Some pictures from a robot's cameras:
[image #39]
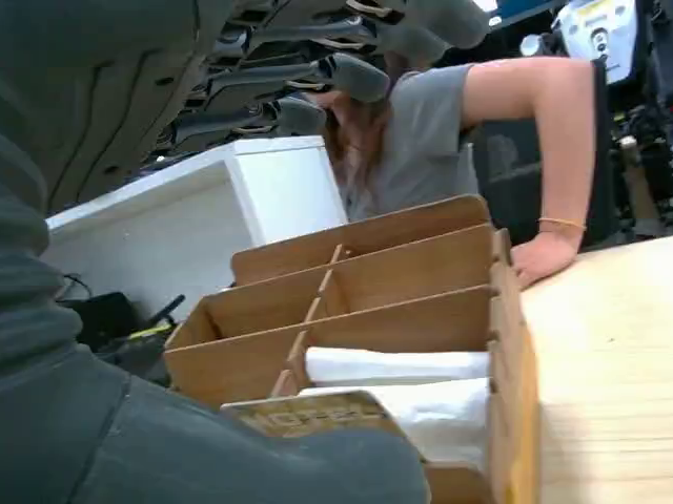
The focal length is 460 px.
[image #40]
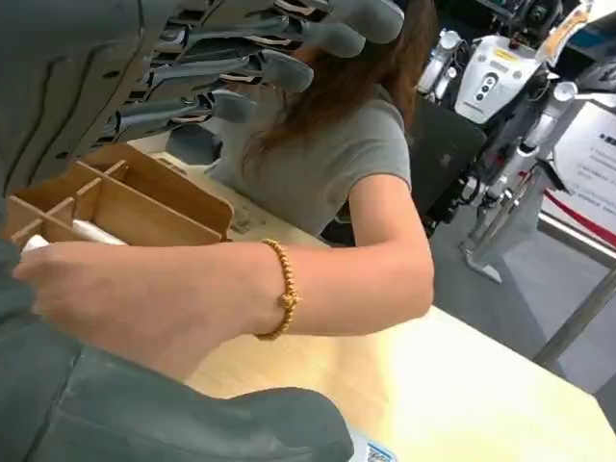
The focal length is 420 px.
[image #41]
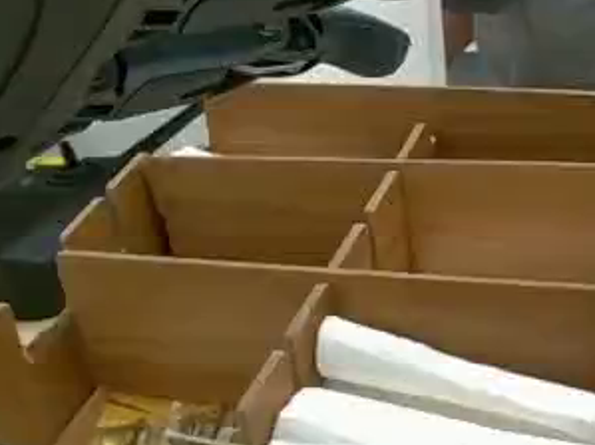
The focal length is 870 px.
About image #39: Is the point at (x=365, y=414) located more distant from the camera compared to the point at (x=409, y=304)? Nope
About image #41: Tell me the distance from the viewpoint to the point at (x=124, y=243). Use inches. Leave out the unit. 11.7
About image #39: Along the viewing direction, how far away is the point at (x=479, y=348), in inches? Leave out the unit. 8.0
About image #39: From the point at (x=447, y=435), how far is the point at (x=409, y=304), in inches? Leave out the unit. 2.4
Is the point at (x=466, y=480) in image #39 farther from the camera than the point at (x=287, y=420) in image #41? Nope
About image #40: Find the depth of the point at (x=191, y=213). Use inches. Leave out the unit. 12.2
